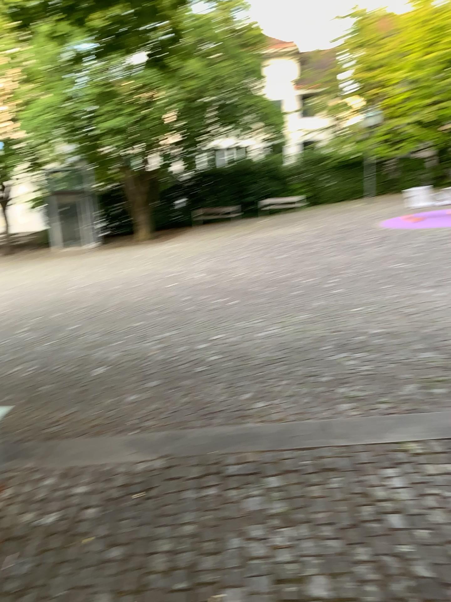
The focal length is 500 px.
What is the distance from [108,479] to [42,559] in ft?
2.03

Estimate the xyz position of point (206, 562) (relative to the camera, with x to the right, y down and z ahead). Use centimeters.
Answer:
(-8, 109, 208)

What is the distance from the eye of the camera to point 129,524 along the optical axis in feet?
7.78

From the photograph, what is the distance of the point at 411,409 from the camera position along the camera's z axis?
11.1 ft

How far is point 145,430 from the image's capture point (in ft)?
11.8

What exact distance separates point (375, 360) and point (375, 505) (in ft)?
7.28

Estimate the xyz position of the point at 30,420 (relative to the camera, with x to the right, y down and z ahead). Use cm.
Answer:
(-159, 98, 405)

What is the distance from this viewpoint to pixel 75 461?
3.04m

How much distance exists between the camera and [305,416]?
11.6ft

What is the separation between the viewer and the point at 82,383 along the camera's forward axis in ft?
15.9

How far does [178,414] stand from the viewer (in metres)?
3.88

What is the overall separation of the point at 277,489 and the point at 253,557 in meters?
0.48

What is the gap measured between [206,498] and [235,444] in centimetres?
54

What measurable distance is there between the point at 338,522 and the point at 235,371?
247 centimetres

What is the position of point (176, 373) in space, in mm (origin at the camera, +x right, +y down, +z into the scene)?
(-481, 715, 4797)

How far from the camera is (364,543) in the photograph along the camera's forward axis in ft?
6.90

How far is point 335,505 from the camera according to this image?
92.9 inches
